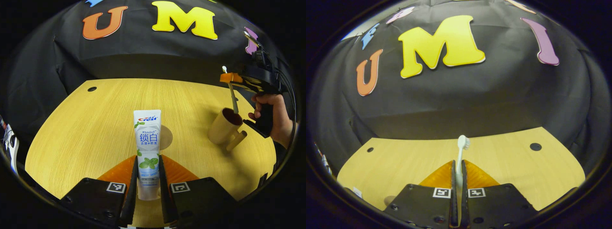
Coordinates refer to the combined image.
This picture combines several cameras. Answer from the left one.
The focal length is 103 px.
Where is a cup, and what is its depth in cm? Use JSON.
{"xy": [223, 127], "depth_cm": 20.8}
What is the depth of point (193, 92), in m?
0.461
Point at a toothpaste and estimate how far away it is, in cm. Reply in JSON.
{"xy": [147, 142], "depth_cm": 12.1}
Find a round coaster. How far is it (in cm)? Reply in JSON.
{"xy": [166, 137], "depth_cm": 27.2}
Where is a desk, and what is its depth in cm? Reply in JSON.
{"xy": [86, 135], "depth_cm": 26.4}
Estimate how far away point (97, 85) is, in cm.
50.2
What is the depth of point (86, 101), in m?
0.387
